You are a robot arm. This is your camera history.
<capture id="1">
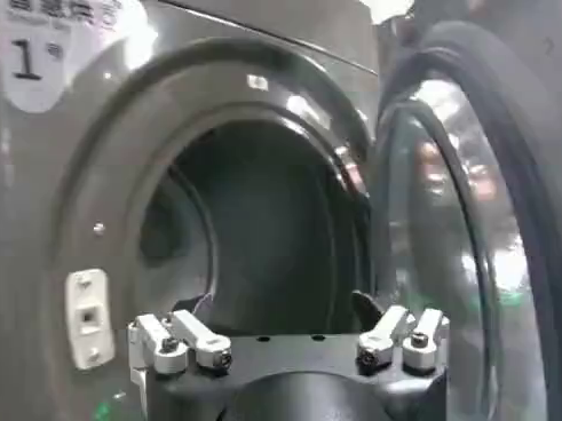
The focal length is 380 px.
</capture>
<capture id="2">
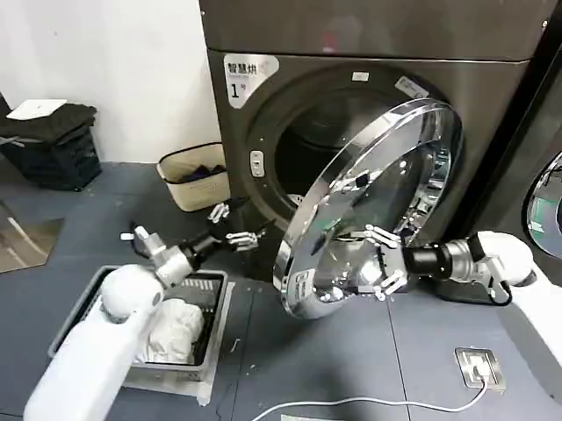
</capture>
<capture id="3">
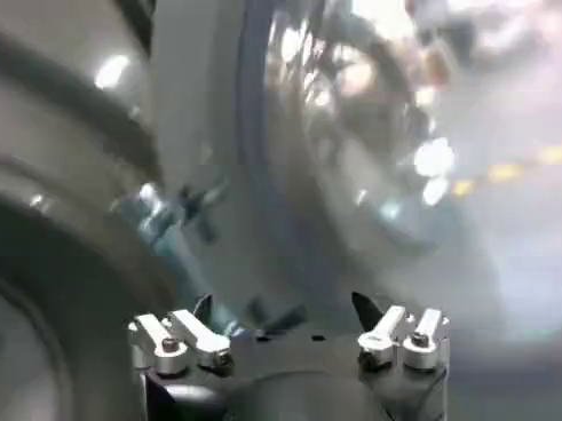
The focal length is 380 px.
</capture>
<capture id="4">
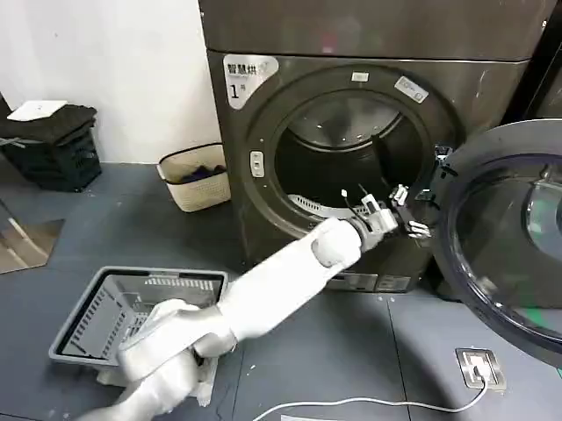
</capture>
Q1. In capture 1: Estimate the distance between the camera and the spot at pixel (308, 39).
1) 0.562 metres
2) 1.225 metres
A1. 1) 0.562 metres

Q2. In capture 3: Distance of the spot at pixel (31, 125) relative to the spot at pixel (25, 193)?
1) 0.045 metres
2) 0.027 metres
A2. 1) 0.045 metres

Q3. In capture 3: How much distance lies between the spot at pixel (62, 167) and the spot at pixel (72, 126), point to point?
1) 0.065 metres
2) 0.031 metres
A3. 2) 0.031 metres

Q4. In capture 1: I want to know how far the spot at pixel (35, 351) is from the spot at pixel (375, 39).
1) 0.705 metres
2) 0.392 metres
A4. 1) 0.705 metres

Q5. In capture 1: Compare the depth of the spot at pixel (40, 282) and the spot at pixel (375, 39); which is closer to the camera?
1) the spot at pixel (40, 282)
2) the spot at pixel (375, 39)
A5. 1) the spot at pixel (40, 282)

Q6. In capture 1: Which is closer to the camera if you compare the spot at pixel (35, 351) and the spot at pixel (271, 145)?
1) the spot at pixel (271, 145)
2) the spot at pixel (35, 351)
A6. 2) the spot at pixel (35, 351)

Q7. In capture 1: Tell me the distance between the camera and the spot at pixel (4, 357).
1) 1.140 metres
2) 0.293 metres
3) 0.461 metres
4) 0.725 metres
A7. 2) 0.293 metres

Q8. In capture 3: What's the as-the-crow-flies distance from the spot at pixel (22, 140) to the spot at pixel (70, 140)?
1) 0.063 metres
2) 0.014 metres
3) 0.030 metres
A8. 3) 0.030 metres

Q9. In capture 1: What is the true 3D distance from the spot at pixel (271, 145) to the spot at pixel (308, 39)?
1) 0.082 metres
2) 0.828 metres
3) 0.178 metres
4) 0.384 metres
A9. 3) 0.178 metres

